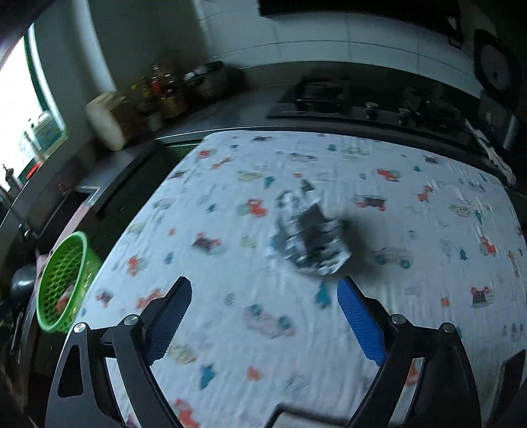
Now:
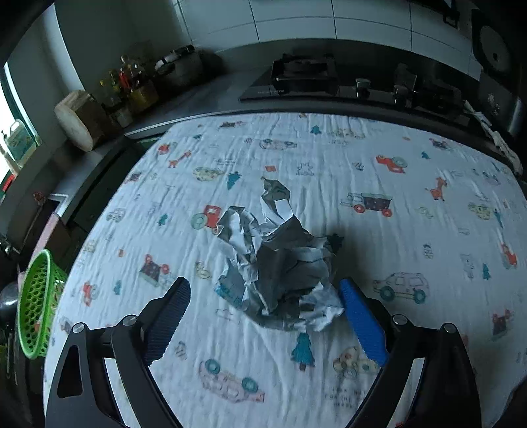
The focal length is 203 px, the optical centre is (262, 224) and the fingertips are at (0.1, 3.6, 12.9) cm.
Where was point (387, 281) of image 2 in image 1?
[381, 252]
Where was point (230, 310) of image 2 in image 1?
[270, 268]
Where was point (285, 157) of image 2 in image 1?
[308, 167]
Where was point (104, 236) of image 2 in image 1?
[151, 220]
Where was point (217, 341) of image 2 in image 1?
[260, 290]
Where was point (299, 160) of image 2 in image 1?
[319, 170]
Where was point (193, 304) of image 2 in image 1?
[241, 265]
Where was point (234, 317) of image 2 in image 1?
[274, 272]
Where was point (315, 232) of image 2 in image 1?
[330, 219]
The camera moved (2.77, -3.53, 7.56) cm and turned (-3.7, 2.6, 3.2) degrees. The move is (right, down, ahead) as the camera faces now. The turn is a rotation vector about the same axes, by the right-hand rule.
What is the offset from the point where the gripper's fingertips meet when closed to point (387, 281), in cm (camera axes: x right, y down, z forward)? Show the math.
Same point in image 1: (381, 252)
Lens distortion: too large to triangulate
Depth by eye ≈ 13.9 cm
Right of the camera ≈ 10.3 cm
Down from the camera ≈ 4.7 cm
Offset = (right, down, depth) − fingertips = (10.3, 4.7, 13.9) − (0.1, 3.6, 12.9) = (10.2, 1.1, 1.0) cm
Between the fingers? no
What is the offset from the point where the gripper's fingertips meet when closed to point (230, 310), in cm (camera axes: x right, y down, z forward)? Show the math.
Same point in image 1: (270, 268)
Lens distortion: too large to triangulate
Depth by eye ≈ 15.4 cm
Right of the camera ≈ -2.7 cm
Down from the camera ≈ 7.1 cm
Offset = (right, down, depth) − fingertips = (-2.7, 7.1, 15.4) − (0.1, 3.6, 12.9) = (-2.8, 3.5, 2.5) cm
Between the fingers? no
